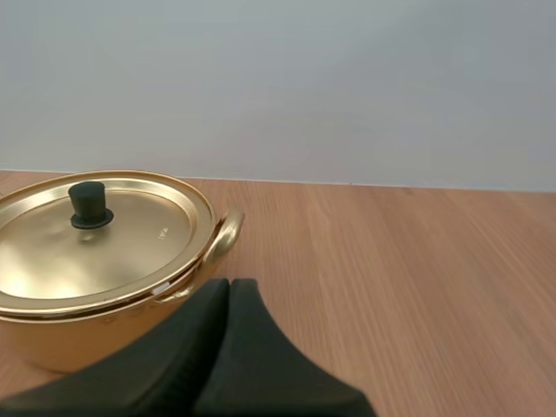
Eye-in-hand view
**What depth does the camera see the point at x=124, y=15 at?**
Looks like 39.7 cm.

**how far apart the point at x=244, y=66 and the knob at x=89, y=205**
Roughly 24.6 cm.

**Tell me whether the knob at x=89, y=205 is closer to the camera than the point at x=382, y=287.**
Yes

**How far back from the lens is the point at x=301, y=43?**
Estimated at 41.8 cm.

